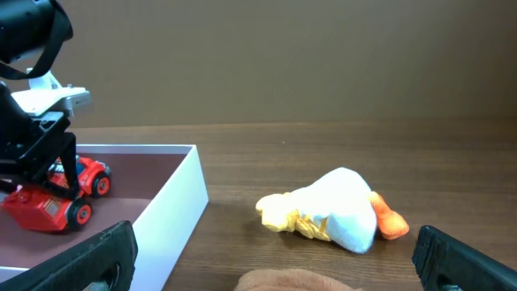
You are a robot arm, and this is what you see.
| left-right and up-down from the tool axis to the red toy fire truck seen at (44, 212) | 256 millimetres left, 137 millimetres down. |
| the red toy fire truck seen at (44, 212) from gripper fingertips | 336 millimetres. |
